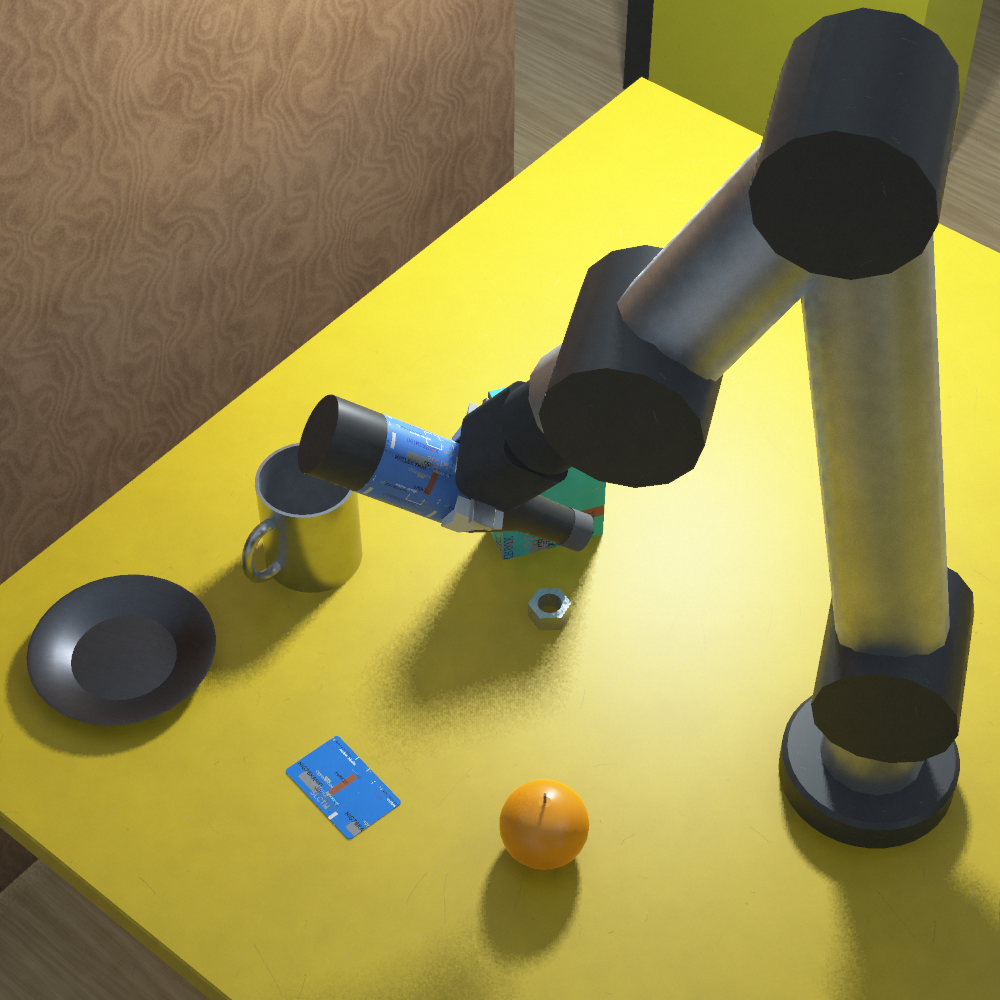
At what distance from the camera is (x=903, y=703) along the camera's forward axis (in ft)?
4.83

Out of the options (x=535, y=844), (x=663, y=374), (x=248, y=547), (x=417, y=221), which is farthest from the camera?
(x=417, y=221)

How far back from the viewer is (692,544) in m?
1.81

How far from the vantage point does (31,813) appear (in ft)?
5.34

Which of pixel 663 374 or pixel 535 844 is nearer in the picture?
pixel 663 374

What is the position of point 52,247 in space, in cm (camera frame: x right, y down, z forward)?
(-41.9, -23.7, 191.0)

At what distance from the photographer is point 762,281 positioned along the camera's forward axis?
47.94 inches

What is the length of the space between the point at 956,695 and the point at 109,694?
0.69 m

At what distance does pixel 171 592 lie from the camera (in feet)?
5.76

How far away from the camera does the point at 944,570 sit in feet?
4.72

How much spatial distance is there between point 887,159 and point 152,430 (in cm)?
121.9

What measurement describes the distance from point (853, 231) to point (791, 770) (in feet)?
1.91

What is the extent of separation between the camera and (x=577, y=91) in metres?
3.40

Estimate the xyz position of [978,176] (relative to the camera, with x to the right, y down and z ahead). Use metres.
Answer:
(0.763, -0.516, 3.253)

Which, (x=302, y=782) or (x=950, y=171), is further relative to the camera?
(x=950, y=171)

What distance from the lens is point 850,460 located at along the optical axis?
4.363 ft

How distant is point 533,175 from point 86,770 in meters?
0.83
